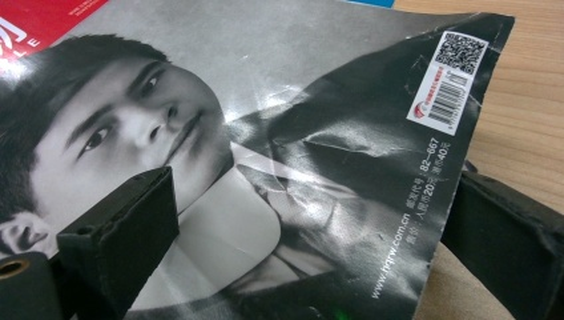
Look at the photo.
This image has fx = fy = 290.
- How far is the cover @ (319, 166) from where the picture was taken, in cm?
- 8.3 cm
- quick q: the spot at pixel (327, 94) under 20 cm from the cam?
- Yes
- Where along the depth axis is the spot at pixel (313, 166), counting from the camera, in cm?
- 8.3 cm
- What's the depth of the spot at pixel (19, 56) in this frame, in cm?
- 16.5 cm
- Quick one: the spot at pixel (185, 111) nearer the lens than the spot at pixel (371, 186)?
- No
